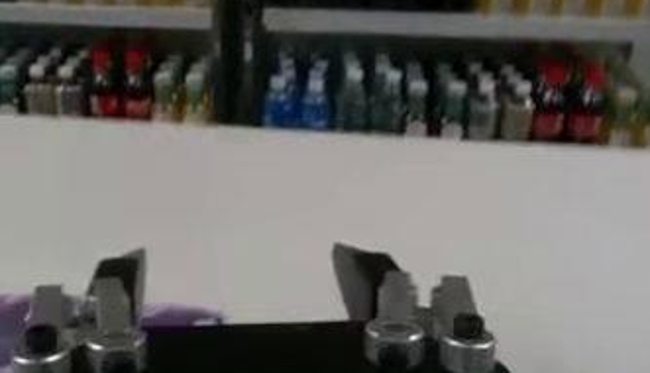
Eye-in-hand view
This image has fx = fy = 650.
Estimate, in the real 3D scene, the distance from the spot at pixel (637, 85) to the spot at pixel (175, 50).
104.0cm
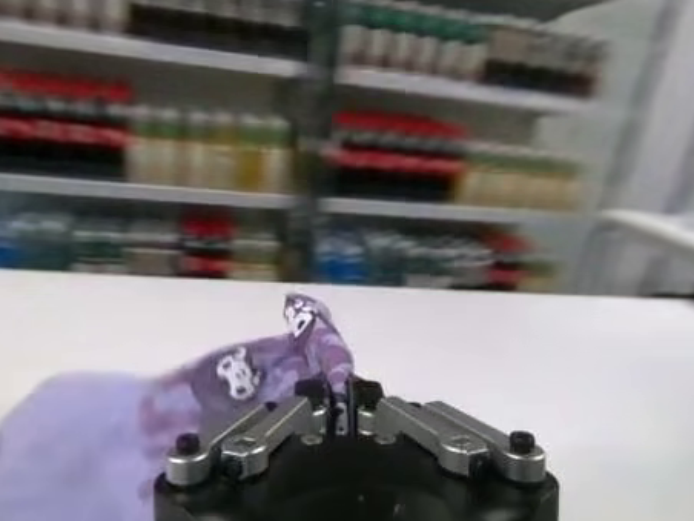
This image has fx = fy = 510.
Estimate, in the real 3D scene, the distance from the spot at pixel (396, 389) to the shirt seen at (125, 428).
24.8cm
